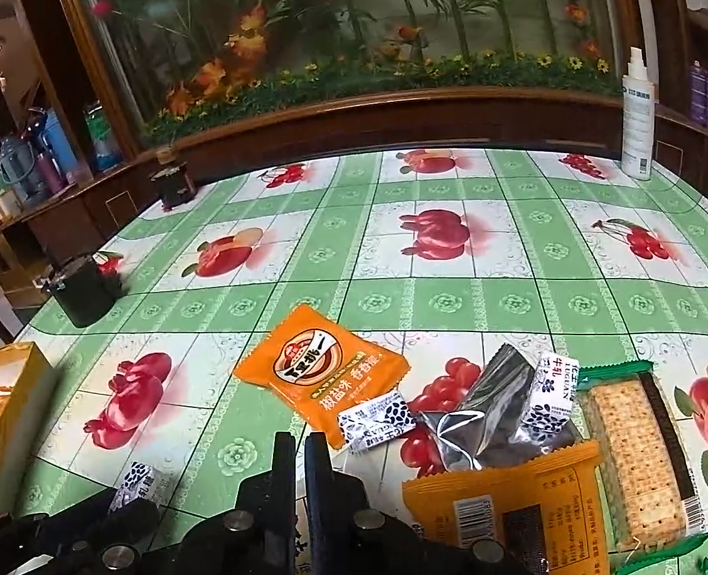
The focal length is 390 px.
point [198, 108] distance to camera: 116.7 cm
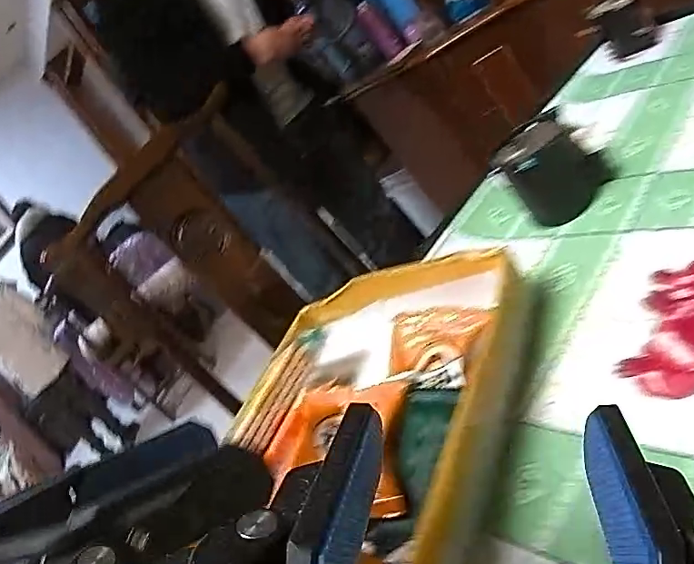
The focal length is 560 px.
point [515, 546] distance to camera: 21.4 cm
